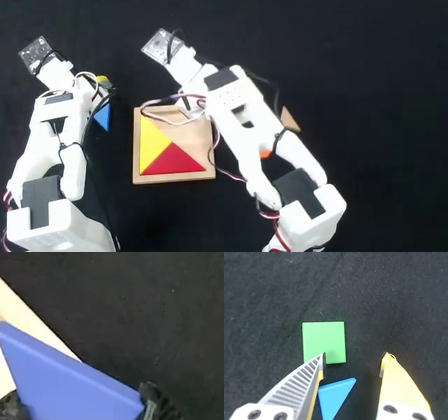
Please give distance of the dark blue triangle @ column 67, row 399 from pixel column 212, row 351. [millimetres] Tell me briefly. roughly 88 mm
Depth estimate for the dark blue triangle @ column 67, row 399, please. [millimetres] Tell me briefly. It's about 120 mm away.
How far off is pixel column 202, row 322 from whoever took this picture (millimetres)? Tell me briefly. Roughly 181 mm from the viewpoint.
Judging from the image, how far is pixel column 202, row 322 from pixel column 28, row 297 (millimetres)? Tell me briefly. 80 mm
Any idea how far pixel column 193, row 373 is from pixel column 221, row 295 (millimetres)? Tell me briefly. Roughly 38 mm in a straight line.
